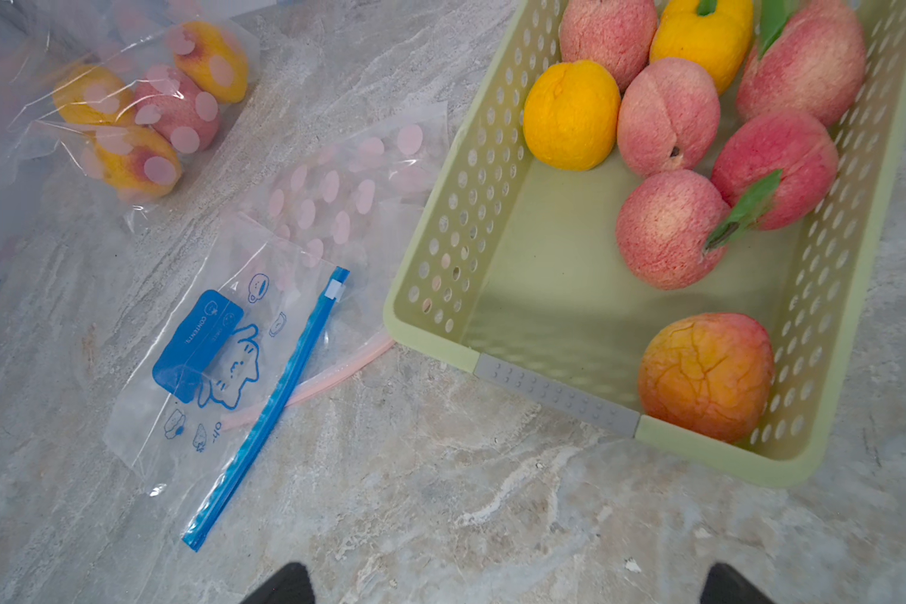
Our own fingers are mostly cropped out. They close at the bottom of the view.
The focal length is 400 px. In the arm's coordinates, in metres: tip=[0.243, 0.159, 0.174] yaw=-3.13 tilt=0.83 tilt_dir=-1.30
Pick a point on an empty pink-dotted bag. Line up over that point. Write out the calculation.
Empty pink-dotted bag: at (347, 185)
Where the gripper would land: (584, 538)
Offset right in the image: about -0.188 m
Offset up in the image: about 0.260 m
Image right, in the arm's axes = (cos(yaw), sin(yaw)) = (cos(-3.13), sin(-3.13)) = (-1.000, -0.012)
Image up, in the arm's axes = (-sin(yaw), cos(yaw)) = (0.012, -1.000)
Move = offset right * image right + offset up * image up = -0.188 * (-1.000, -0.012) + 0.260 * (0.012, -1.000) = (0.191, -0.258) m
Target = tip + move = (0.243, 0.159) + (0.191, -0.258) = (0.434, -0.099) m
Distance to move = sqrt(0.191^2 + (-0.258)^2) = 0.321 m
Already lined up (within 0.02 m)? 0.321 >= 0.02, so no
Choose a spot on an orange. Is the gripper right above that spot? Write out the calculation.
Orange: at (570, 115)
Where the gripper would land: (584, 538)
Offset right in the image: about 0.010 m (measured parallel to the ground, though from here the point appears left of the landing spot)
Offset up in the image: about 0.243 m
Image right, in the arm's axes = (cos(yaw), sin(yaw)) = (cos(-3.13), sin(-3.13)) = (-1.000, -0.012)
Image up, in the arm's axes = (-sin(yaw), cos(yaw)) = (0.012, -1.000)
Move = offset right * image right + offset up * image up = 0.010 * (-1.000, -0.012) + 0.243 * (0.012, -1.000) = (-0.007, -0.243) m
Target = tip + move = (0.243, 0.159) + (-0.007, -0.243) = (0.236, -0.084) m
Distance to move = sqrt((-0.007)^2 + (-0.243)^2) = 0.243 m
Lined up (within 0.02 m)? 0.243 >= 0.02, so no
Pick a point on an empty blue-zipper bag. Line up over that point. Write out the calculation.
Empty blue-zipper bag: at (211, 365)
Where the gripper would land: (584, 538)
Offset right in the image: about -0.323 m
Offset up in the image: about 0.125 m
Image right, in the arm's axes = (cos(yaw), sin(yaw)) = (cos(-3.13), sin(-3.13)) = (-1.000, -0.012)
Image up, in the arm's axes = (-sin(yaw), cos(yaw)) = (0.012, -1.000)
Move = offset right * image right + offset up * image up = -0.323 * (-1.000, -0.012) + 0.125 * (0.012, -1.000) = (0.325, -0.121) m
Target = tip + move = (0.243, 0.159) + (0.325, -0.121) = (0.568, 0.038) m
Distance to move = sqrt(0.325^2 + (-0.121)^2) = 0.347 m
Already lined up (within 0.02 m)? 0.347 >= 0.02, so no
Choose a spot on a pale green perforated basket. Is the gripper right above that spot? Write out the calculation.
Pale green perforated basket: at (435, 260)
Where the gripper would land: (584, 538)
Offset right in the image: about -0.077 m
Offset up in the image: about 0.151 m
Image right, in the arm's axes = (cos(yaw), sin(yaw)) = (cos(-3.13), sin(-3.13)) = (-1.000, -0.012)
Image up, in the arm's axes = (-sin(yaw), cos(yaw)) = (0.012, -1.000)
Move = offset right * image right + offset up * image up = -0.077 * (-1.000, -0.012) + 0.151 * (0.012, -1.000) = (0.079, -0.150) m
Target = tip + move = (0.243, 0.159) + (0.079, -0.150) = (0.322, 0.009) m
Distance to move = sqrt(0.079^2 + (-0.150)^2) = 0.170 m
Lined up (within 0.02 m)? 0.170 >= 0.02, so no
